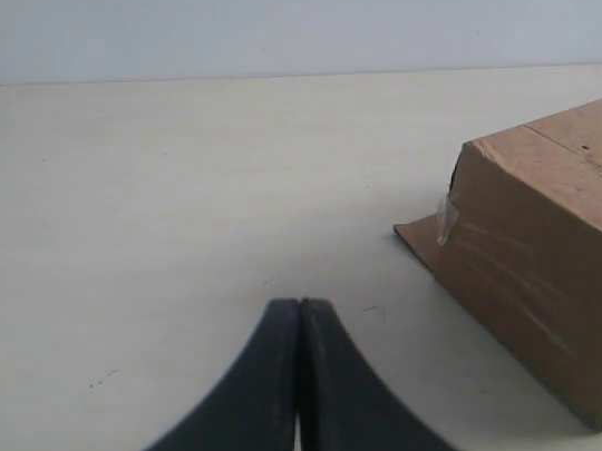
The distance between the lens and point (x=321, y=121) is 537 mm.
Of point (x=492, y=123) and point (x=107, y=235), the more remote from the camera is point (x=492, y=123).
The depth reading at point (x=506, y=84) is 609 mm.
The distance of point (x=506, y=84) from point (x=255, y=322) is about 432 mm.
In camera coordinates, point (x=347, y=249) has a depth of 387 mm.
